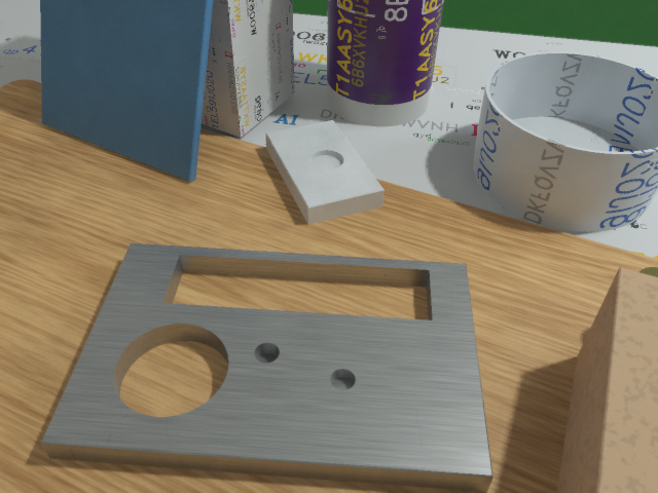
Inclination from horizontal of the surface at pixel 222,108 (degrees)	90
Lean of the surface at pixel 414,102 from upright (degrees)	1
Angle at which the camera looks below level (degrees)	43
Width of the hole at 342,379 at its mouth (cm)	1
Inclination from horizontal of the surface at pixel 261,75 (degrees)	90
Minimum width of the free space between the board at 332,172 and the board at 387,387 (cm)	3
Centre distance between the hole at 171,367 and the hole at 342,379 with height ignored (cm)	6
